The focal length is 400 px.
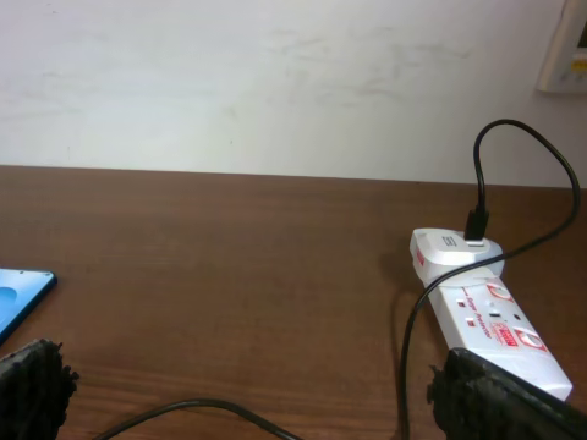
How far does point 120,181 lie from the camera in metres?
0.583

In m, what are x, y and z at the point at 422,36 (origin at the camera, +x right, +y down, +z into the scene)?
(0.168, -0.243, 0.538)

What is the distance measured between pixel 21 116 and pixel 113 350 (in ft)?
1.559

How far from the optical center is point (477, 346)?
0.999 feet

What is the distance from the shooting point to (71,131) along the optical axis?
0.592 metres

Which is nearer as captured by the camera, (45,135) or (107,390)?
(107,390)

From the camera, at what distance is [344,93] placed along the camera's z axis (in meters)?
0.572

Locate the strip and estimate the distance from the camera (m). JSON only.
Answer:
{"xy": [484, 311], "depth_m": 0.339}

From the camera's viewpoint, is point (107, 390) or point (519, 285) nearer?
point (107, 390)

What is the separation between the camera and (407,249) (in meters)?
0.462

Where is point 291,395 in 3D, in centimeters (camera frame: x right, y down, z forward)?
(-0.2, 12.5, 28.4)

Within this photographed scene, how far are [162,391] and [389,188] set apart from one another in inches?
17.43

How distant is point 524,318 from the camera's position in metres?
0.339

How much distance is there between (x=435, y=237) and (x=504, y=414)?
0.354m

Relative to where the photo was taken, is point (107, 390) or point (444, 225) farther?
point (444, 225)

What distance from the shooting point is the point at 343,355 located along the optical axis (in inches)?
12.59

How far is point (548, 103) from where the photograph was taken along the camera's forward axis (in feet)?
1.914

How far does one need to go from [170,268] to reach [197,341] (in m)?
0.110
